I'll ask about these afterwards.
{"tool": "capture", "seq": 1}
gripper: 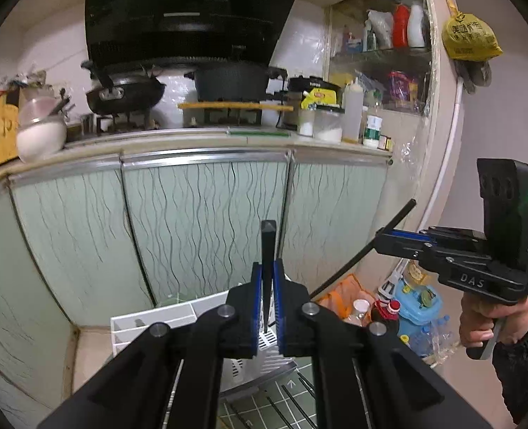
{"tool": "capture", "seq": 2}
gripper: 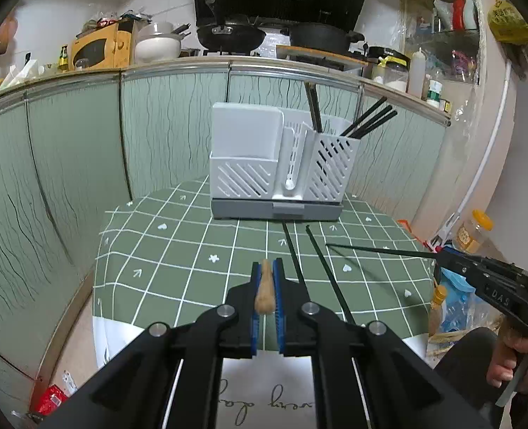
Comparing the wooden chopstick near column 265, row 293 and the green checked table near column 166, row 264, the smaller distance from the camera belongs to the wooden chopstick.
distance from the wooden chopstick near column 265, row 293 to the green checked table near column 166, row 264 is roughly 22.2 centimeters
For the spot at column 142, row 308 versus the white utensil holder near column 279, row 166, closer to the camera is the spot at column 142, row 308.
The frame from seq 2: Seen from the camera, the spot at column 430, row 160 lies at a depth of 70.2 centimeters.
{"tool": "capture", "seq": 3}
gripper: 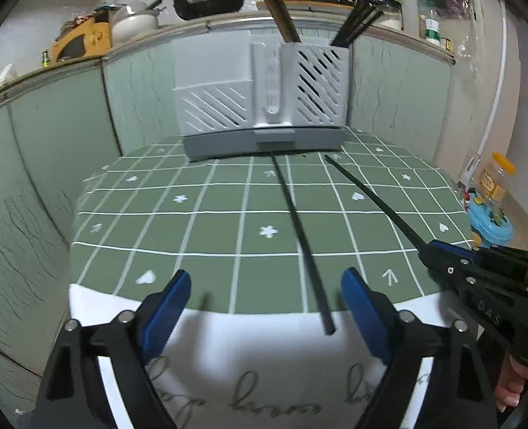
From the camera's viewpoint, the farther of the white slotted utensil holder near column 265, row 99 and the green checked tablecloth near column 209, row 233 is the white slotted utensil holder.
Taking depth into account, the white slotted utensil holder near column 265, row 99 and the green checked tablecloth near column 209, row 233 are 19.5 centimeters apart.
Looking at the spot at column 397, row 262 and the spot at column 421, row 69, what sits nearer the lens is the spot at column 397, row 262.
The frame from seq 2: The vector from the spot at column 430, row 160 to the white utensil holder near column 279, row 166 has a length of 79.3 centimeters.
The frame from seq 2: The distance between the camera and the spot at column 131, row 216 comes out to 33.6 centimeters.
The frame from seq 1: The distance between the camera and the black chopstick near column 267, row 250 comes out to 10.6 centimeters.
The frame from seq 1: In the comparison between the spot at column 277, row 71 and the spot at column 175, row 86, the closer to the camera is the spot at column 277, row 71.
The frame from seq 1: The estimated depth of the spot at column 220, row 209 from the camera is 59.1 centimeters.
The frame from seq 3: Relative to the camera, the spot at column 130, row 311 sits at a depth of 6.7 centimeters.
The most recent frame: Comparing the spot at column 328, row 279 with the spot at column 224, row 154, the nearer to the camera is the spot at column 328, row 279.
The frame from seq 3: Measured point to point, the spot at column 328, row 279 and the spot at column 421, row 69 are 82.2 centimeters apart.
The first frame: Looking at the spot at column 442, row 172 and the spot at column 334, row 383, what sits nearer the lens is the spot at column 334, row 383.
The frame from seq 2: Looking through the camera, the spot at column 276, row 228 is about 36.6 centimeters away.
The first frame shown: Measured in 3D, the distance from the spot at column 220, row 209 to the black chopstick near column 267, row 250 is 50.1 centimeters.
